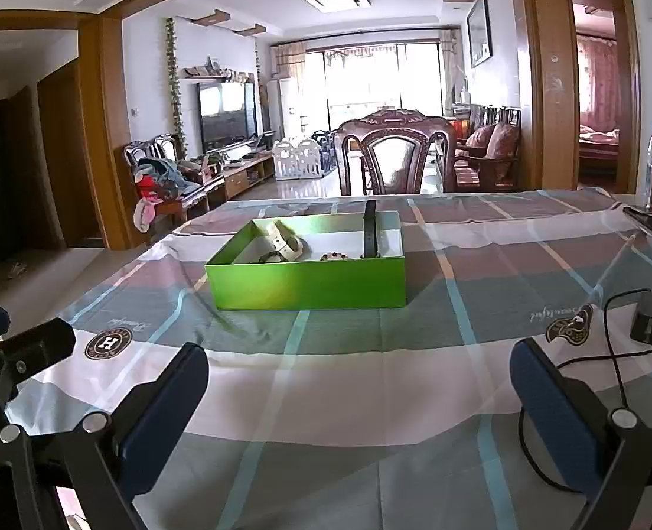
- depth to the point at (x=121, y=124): 2960mm
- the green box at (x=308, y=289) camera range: 482mm
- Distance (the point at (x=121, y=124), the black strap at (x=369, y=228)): 3396mm
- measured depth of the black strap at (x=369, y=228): 613mm
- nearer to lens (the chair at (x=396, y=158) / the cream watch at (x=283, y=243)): the cream watch
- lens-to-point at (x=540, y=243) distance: 593mm
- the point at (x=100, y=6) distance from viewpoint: 2266mm
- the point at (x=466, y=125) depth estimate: 3957mm
